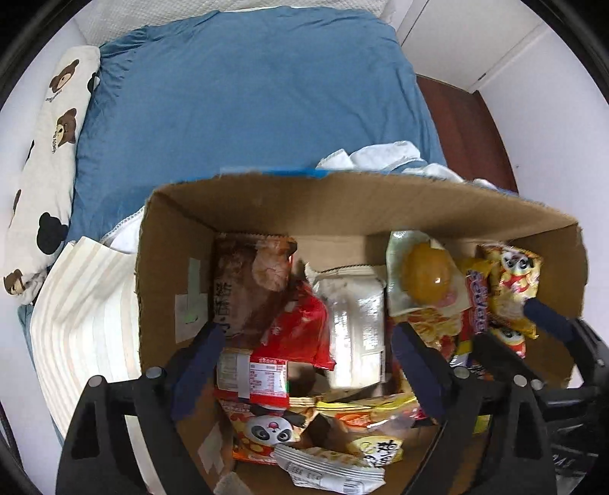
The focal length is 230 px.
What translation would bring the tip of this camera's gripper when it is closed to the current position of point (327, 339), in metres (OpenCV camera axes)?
(0.015, 0.020, 0.020)

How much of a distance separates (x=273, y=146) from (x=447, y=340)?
21.32 inches

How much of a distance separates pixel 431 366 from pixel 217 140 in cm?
62.2

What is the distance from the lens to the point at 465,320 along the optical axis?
149 millimetres

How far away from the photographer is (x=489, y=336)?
89 millimetres

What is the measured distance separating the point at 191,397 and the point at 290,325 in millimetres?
81

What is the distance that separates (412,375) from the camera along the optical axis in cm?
8.1

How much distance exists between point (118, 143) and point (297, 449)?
2.685 ft

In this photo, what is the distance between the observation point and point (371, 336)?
15.6cm

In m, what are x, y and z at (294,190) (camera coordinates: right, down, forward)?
(-0.005, -0.029, 0.102)

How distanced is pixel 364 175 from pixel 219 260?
12.0 cm

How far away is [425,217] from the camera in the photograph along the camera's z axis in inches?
5.27

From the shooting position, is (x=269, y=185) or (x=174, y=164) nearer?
(x=269, y=185)

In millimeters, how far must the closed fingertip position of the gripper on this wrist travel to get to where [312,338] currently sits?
21

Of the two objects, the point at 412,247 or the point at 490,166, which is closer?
the point at 412,247

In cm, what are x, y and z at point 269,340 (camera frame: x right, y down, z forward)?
(-2.2, 5.2, 13.9)

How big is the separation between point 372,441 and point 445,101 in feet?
5.87

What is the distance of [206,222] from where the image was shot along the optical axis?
0.460 feet

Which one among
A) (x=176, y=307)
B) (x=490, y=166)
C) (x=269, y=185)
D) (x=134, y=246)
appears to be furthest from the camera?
(x=490, y=166)

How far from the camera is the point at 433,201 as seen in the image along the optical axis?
10.7 centimetres

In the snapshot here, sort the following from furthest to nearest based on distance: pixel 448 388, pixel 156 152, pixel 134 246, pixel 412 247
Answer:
pixel 156 152, pixel 134 246, pixel 412 247, pixel 448 388

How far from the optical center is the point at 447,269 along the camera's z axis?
145 mm

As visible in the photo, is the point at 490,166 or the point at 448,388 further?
the point at 490,166

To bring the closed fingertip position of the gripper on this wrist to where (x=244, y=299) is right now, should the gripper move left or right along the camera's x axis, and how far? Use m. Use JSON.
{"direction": "left", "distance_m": 0.042}

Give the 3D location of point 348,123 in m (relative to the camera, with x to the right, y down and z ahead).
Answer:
(0.114, -0.353, 0.544)

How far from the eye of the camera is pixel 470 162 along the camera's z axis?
108.7 cm

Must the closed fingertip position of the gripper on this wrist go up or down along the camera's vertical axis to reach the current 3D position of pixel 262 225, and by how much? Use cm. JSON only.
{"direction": "up", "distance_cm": 5.6}
